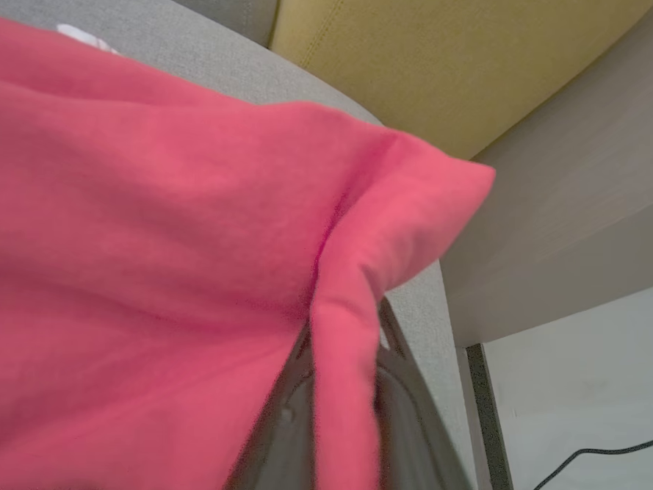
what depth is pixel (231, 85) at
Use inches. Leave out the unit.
10.8
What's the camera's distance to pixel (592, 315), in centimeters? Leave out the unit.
53.4
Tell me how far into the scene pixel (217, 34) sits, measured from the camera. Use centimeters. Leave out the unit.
30.6
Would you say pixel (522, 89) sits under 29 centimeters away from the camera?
no
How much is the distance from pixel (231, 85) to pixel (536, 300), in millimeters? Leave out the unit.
494
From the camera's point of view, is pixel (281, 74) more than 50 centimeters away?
no
